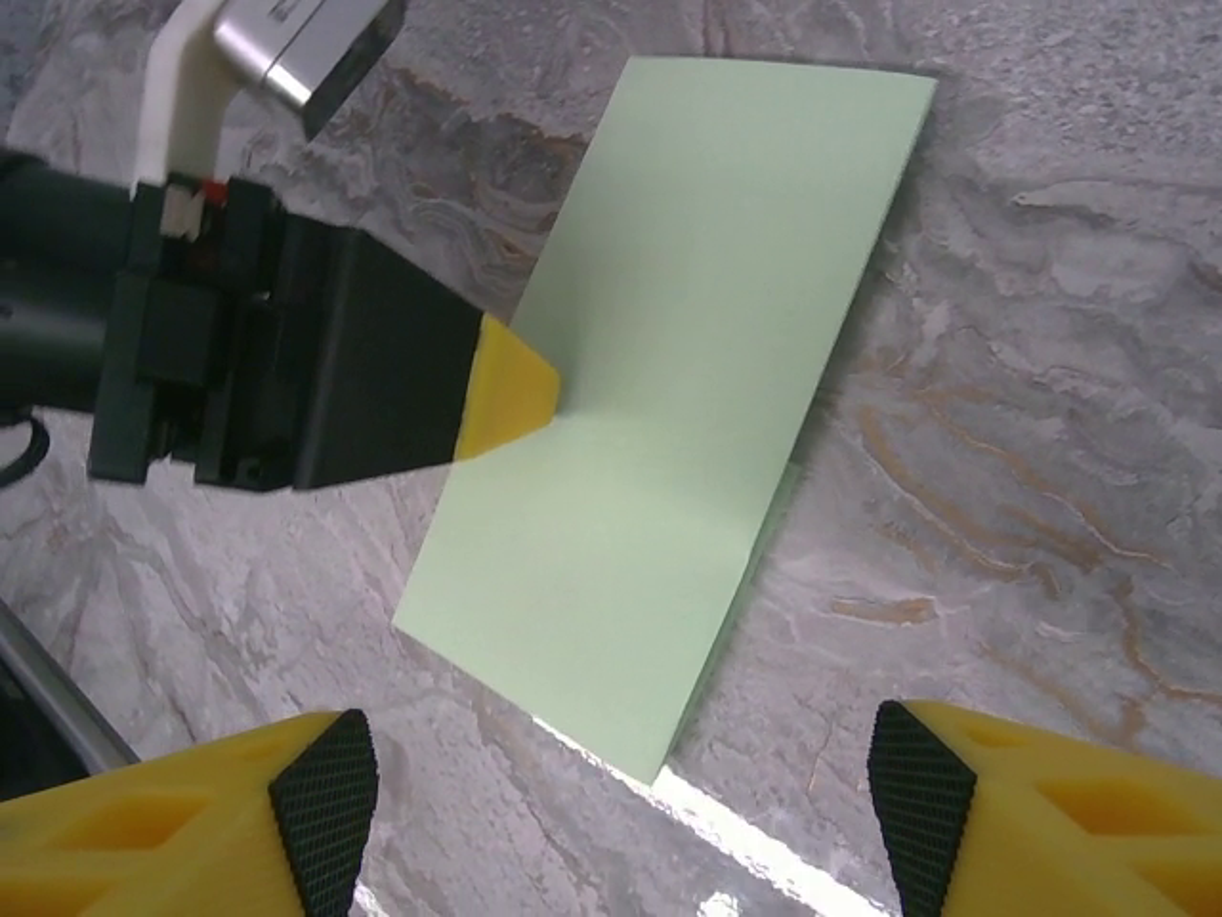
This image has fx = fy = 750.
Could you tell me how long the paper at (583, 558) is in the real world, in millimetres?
I'd guess 204 mm.
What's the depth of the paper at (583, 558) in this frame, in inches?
Close to 9.0 in.
